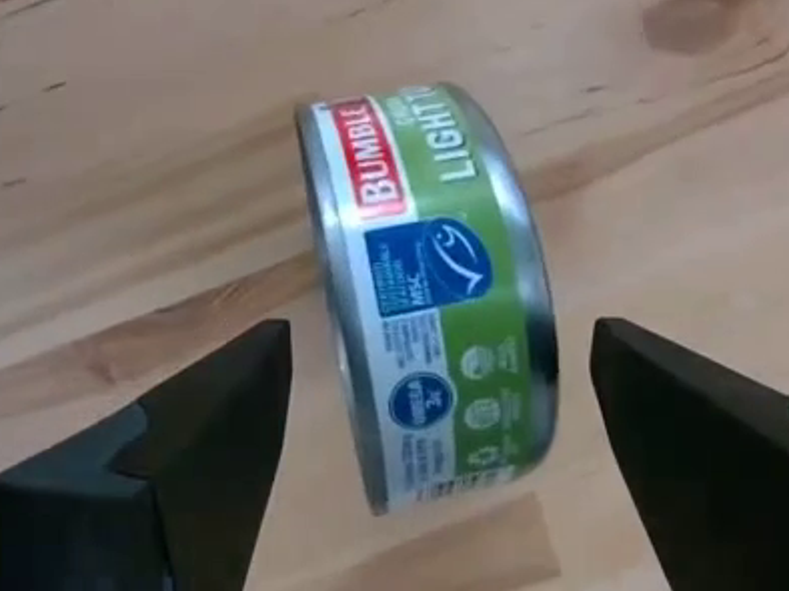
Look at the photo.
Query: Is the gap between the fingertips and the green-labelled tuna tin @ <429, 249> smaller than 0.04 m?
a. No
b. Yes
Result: b
